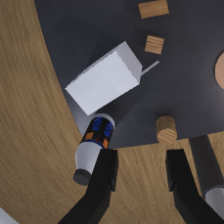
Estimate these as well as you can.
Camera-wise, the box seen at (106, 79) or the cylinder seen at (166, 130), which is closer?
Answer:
the box
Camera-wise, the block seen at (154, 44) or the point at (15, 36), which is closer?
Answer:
the block seen at (154, 44)
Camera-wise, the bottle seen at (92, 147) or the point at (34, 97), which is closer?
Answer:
the bottle seen at (92, 147)
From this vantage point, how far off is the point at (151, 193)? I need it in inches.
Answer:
80.9in
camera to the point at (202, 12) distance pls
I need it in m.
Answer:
0.260m
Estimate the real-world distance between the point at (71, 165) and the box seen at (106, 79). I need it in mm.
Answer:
1951mm
